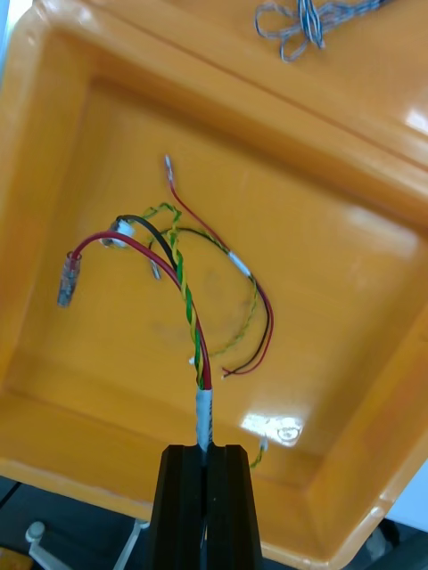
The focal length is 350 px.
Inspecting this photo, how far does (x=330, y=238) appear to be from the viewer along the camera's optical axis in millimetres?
268

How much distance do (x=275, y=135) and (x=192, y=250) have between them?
10.6 cm

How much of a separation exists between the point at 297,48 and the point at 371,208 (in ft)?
0.399

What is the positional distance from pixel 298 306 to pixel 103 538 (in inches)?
61.75

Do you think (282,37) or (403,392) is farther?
(403,392)

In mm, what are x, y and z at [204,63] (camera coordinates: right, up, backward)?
(-1, 112, -176)

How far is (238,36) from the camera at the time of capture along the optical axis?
22.7 cm

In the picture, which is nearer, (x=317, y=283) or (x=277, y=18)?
(x=277, y=18)

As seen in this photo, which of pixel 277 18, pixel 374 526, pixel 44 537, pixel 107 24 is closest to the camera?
pixel 107 24

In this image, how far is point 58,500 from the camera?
1.333 metres

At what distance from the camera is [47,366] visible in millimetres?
300

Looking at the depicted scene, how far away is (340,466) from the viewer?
314 millimetres

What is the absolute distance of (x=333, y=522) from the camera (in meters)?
0.293

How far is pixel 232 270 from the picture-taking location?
275 mm

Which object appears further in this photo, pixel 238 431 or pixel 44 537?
pixel 44 537

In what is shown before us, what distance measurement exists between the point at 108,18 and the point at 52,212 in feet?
0.445

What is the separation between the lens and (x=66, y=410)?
0.313 metres

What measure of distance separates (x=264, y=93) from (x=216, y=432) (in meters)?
0.276

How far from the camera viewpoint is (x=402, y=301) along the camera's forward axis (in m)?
0.285

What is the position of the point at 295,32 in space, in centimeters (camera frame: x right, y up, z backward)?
(5.7, 16.3, -22.4)

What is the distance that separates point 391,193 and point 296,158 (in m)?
0.063

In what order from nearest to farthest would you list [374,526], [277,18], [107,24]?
1. [107,24]
2. [277,18]
3. [374,526]

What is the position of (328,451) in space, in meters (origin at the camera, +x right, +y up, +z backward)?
(0.115, -0.157, -0.330)
